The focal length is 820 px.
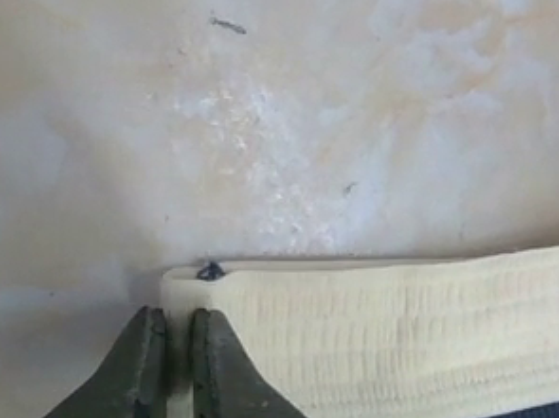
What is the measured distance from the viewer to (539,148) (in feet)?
0.61

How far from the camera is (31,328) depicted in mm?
143

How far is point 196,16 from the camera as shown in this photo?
151mm

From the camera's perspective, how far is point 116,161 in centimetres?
14.7

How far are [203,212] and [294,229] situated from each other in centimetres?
1.9

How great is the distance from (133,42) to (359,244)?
6.0cm

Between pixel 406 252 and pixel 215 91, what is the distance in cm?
5.3

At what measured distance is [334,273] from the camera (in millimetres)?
164

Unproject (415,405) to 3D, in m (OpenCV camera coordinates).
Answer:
(0.027, 0.040, 0.172)

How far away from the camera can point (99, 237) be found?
0.15 metres

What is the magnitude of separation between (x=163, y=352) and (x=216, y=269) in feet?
0.07

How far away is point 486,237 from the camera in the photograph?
0.593ft

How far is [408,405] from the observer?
0.561 ft

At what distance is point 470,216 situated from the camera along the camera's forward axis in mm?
179

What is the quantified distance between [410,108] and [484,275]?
0.123 feet

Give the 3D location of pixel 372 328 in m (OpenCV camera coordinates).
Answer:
(0.018, 0.024, 0.166)

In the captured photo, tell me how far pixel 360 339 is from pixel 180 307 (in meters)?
0.04

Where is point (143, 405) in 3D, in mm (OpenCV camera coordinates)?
(-17, 25, 101)
